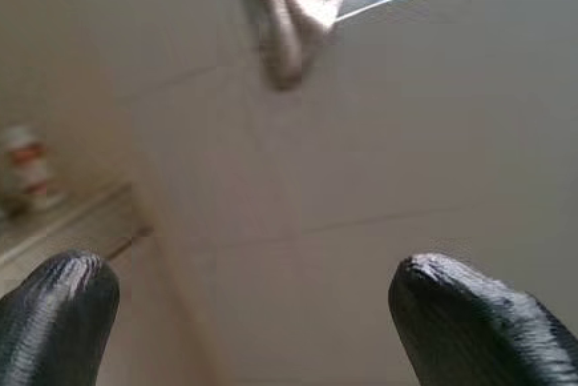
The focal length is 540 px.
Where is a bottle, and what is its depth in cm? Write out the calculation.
Pixel: (25, 152)
Endpoints: (15, 173), (47, 160)
Span in the image = sqrt((47 - 15)^2 + (173 - 160)^2) = 35 px
Physical span ≈ 5.1 cm
Distance = focal length * physical span / span in the image = 540 * 5.1 / 35 = 78.7 cm
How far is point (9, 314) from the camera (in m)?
0.07
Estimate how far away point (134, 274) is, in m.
0.80
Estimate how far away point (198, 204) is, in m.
0.81
